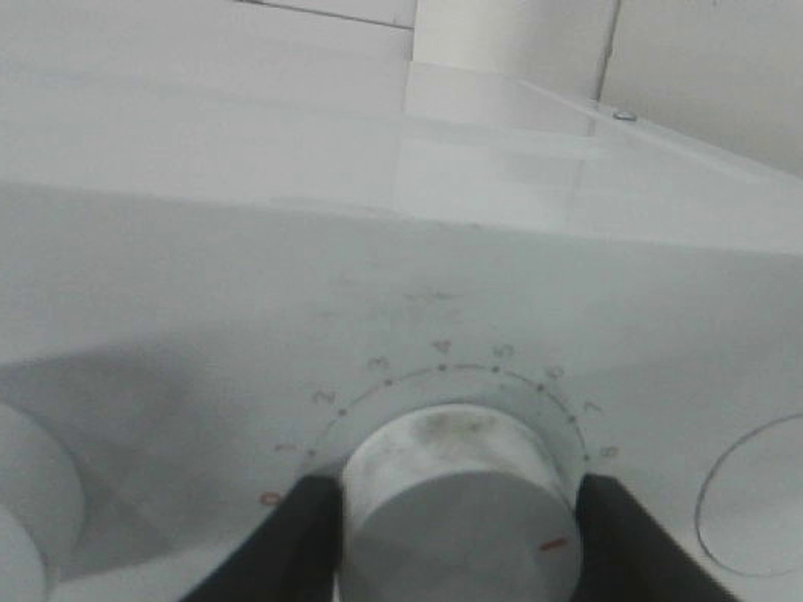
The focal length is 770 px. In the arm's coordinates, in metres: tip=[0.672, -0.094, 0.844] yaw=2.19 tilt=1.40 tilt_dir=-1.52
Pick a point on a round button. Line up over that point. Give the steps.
Round button: at (789, 493)
Where the gripper would land: (720, 537)
Error right in the picture ≈ 0.002 m
Error up in the picture ≈ 0.007 m
Picture right, in the arm's axes = (cos(yaw), sin(yaw)) = (cos(2.19), sin(2.19)) = (-0.580, 0.814)
Picture up, in the arm's axes = (-sin(yaw), cos(yaw)) = (-0.814, -0.580)
Move = error right × picture right + error up × picture up = 0.002 × (-0.580, 0.814) + 0.007 × (-0.814, -0.580) = (-0.007, -0.002) m
New position = tip + move = (0.672, -0.094) + (-0.007, -0.002) = (0.665, -0.096) m
Distance to move = √((-0.007)² + (-0.002)²) = 0.007 m
Lined up already (within 0.02 m)? 0.007 < 0.02, so yes
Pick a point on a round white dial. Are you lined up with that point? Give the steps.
Round white dial: at (453, 545)
Where the gripper would land: (720, 537)
Error right in the picture ≈ 0.016 m, after correcting for the viewing angle (in raw pixels, the point is left of the landing spot)
Error up in the picture ≈ 0.000 m
Picture right, in the arm's axes = (cos(yaw), sin(yaw)) = (cos(2.19), sin(2.19)) = (-0.580, 0.814)
Picture up, in the arm's axes = (-sin(yaw), cos(yaw)) = (-0.814, -0.580)
Move = error right × picture right + error up × picture up = 0.016 × (-0.580, 0.814) + 0.000 × (-0.814, -0.580) = (-0.009, 0.013) m
New position = tip + move = (0.672, -0.094) + (-0.009, 0.013) = (0.663, -0.081) m
Distance to move = √((-0.009)² + 0.013²) = 0.016 m
Lined up (within 0.02 m)? 0.016 < 0.02, so yes
